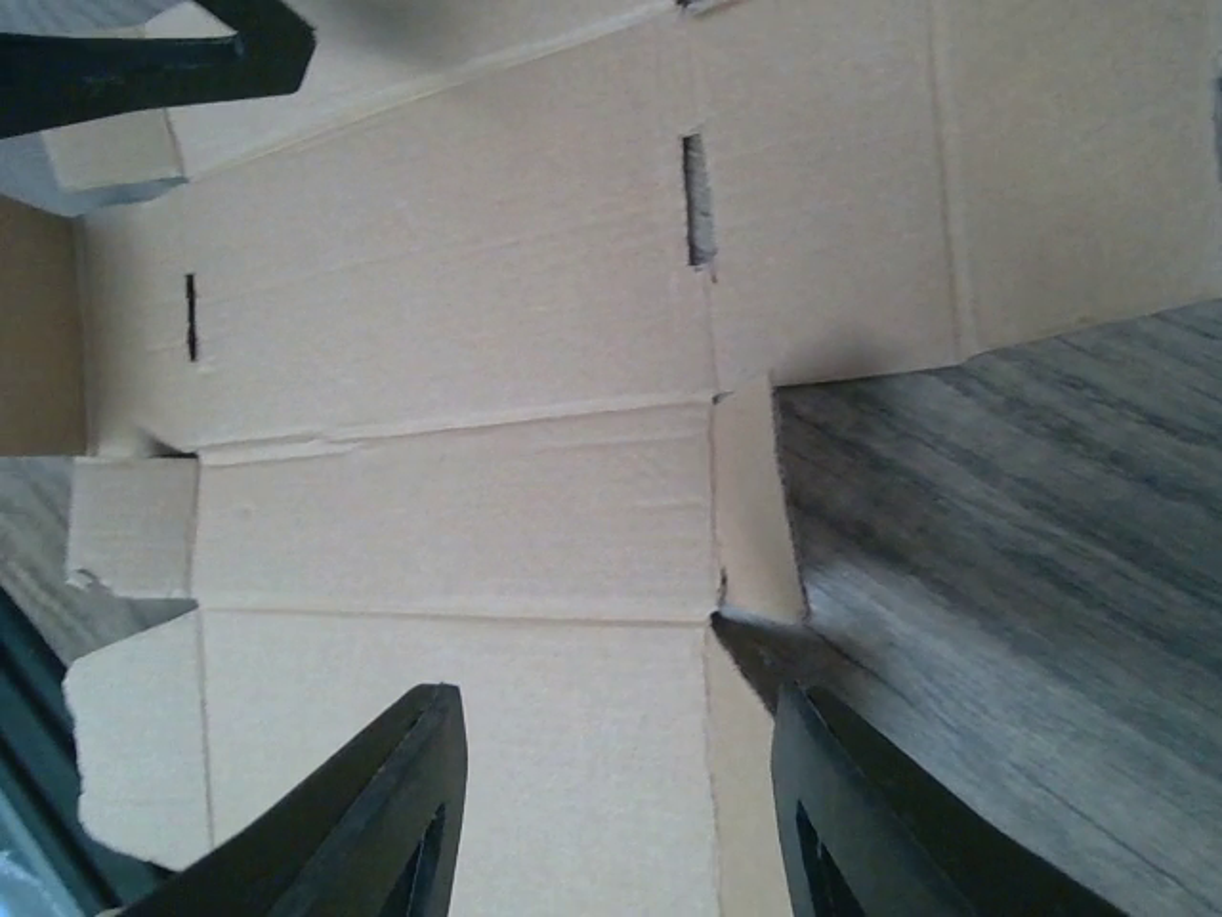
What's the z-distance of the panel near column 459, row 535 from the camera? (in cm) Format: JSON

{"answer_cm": 19.9}

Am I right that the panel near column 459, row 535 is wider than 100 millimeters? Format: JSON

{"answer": false}

